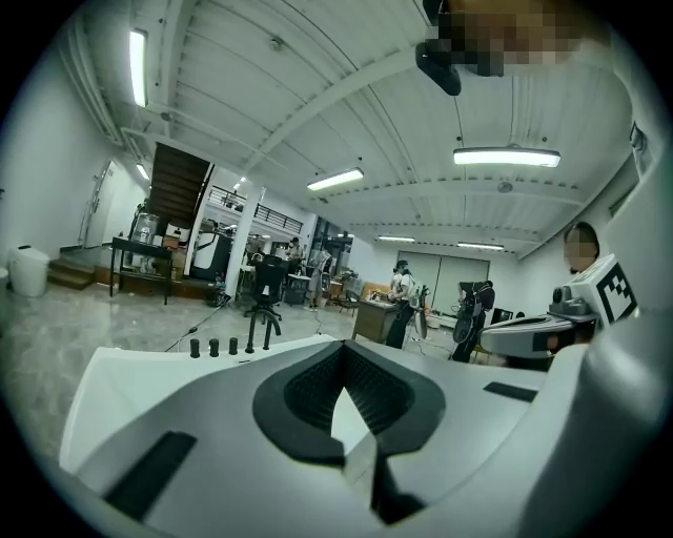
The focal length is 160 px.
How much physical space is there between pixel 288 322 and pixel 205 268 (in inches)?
79.02

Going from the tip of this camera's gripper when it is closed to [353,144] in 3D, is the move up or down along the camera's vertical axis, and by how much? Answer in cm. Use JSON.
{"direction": "up", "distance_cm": 169.7}

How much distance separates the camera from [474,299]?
1.932 metres

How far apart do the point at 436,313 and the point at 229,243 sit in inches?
237.18

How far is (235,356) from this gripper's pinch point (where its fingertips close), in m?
0.870

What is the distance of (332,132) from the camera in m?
1.683

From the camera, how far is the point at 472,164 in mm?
1450

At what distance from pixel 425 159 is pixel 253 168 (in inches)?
121.85

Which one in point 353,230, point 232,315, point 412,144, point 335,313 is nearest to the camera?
point 412,144

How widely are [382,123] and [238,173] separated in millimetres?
2771

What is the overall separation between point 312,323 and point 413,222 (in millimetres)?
3416

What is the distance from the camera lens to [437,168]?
1794 mm

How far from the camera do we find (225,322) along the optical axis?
192.6 cm

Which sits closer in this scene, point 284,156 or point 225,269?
point 284,156

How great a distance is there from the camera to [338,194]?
3.377 metres

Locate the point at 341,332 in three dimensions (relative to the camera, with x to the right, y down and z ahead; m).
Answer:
(0.061, 1.225, 2.806)

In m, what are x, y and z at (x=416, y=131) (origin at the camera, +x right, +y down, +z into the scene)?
(0.880, -1.505, 1.346)

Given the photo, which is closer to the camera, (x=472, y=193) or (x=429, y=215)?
(x=472, y=193)

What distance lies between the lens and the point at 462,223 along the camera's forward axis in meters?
3.035

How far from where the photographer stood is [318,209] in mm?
4160

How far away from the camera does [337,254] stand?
5409 millimetres

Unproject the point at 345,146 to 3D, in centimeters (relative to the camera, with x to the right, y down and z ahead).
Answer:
(10.4, -166.5, 189.5)

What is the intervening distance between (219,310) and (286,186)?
9.645ft

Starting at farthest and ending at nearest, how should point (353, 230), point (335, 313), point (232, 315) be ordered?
point (353, 230), point (335, 313), point (232, 315)

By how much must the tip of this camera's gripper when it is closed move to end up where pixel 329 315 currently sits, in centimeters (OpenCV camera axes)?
(-20.6, 112.9, 358.4)

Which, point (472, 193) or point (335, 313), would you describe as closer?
point (472, 193)

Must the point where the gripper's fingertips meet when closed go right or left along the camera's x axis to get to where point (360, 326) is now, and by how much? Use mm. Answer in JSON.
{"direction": "right", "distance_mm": 338}
